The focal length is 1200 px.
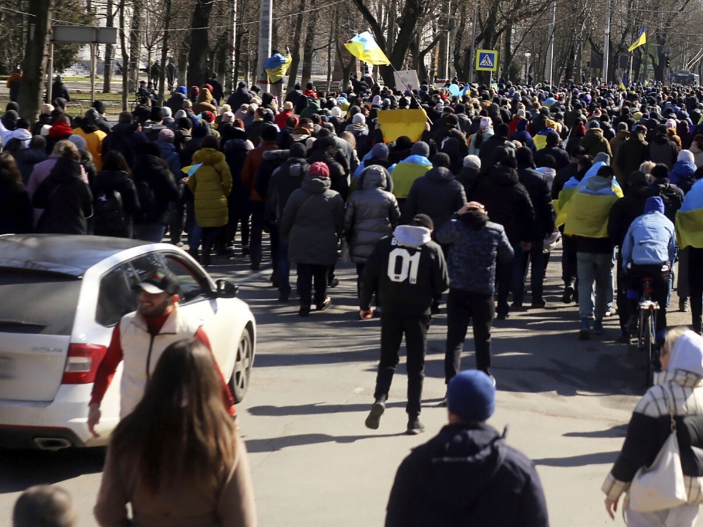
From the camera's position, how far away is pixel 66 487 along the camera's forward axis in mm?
7212

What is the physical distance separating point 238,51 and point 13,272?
40.6 m

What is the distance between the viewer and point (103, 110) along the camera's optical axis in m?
19.8

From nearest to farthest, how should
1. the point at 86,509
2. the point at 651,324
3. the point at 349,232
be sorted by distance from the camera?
the point at 86,509 → the point at 651,324 → the point at 349,232

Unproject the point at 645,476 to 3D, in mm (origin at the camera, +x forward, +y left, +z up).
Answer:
(5138, -1258, -915)

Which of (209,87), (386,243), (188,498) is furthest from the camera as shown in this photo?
(209,87)

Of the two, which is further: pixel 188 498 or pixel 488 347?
pixel 488 347

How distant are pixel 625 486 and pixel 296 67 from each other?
47.3 meters

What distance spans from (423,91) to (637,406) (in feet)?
85.7

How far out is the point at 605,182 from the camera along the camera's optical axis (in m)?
12.3

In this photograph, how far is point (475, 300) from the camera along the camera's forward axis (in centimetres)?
940

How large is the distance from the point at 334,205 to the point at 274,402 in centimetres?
367

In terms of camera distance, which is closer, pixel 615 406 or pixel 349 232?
pixel 615 406

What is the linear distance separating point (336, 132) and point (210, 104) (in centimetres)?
523

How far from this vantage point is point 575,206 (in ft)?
40.4

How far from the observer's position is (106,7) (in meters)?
40.8

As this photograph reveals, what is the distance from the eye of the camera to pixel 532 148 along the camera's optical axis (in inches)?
694

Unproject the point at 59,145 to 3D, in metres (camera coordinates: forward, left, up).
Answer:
(11.70, 2.83, 1.14)

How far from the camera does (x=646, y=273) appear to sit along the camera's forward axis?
1105cm

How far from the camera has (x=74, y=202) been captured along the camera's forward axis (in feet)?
37.8

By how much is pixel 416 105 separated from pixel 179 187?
979 cm

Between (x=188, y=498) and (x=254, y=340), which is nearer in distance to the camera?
(x=188, y=498)

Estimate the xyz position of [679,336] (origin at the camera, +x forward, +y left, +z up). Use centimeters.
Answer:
(539, -147, -33)
